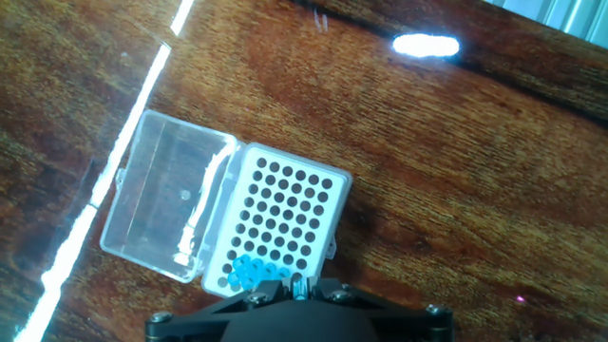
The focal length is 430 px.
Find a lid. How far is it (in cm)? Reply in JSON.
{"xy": [176, 180], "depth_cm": 38.6}
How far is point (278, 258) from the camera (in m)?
0.321
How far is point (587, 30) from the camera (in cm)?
37.2
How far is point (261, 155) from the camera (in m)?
0.328
